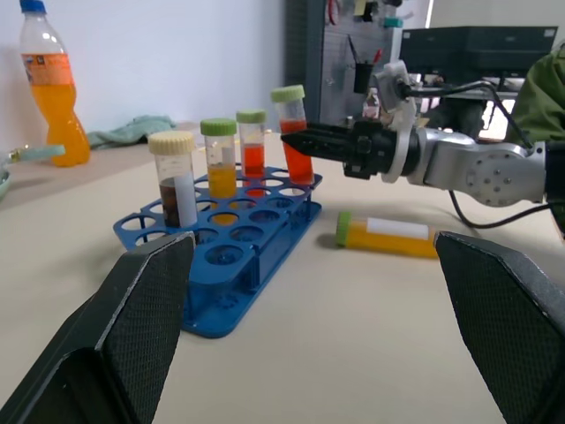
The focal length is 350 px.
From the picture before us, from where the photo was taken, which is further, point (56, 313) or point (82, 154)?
point (82, 154)

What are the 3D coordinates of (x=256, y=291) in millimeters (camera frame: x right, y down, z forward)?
(-22, 62, 272)

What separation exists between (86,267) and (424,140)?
34.5cm

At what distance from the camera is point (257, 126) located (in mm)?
388

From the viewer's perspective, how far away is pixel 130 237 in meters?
0.273

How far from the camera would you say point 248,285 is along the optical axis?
27.3 cm

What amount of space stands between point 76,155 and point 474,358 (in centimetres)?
66.4

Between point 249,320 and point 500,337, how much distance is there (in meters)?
0.200

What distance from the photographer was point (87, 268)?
12.16 inches

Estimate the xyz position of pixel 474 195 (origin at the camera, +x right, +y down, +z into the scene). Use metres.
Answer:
(0.191, -0.018, 0.346)

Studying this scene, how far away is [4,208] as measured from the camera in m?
0.432

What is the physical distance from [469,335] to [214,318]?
19.2 centimetres

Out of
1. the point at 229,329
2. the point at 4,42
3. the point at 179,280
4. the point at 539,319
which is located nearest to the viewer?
the point at 539,319

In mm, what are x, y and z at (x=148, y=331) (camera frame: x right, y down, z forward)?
(-28, 24, 71)

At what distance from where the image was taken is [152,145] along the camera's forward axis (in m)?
0.258

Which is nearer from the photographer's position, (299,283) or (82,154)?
(299,283)

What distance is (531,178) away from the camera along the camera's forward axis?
12.51 inches

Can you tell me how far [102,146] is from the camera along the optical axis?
70.1 centimetres

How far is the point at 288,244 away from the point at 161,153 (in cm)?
14.5

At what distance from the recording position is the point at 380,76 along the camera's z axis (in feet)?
1.108

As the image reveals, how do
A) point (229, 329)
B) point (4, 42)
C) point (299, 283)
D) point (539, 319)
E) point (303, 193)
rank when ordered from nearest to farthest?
point (539, 319), point (229, 329), point (299, 283), point (303, 193), point (4, 42)

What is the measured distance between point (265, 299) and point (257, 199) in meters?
0.110

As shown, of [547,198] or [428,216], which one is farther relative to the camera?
[428,216]
